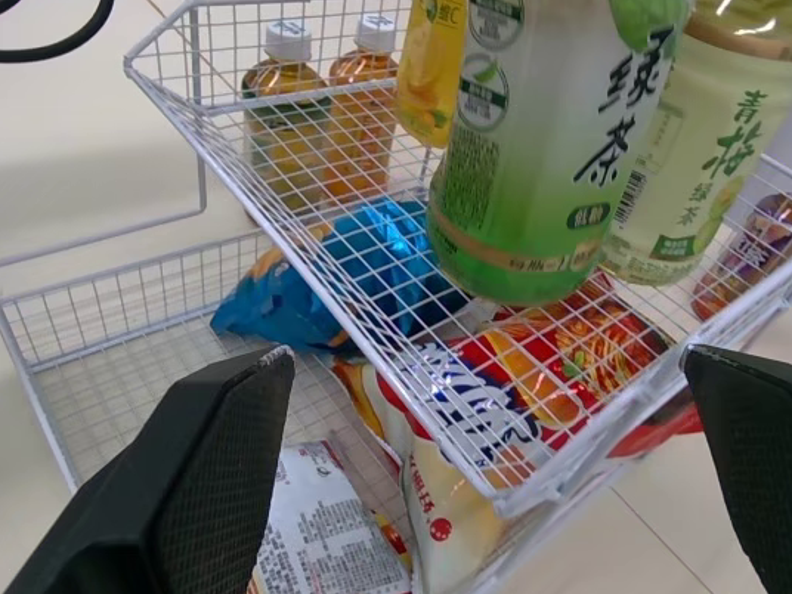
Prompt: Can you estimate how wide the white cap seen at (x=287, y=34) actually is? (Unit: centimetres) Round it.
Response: 3 centimetres

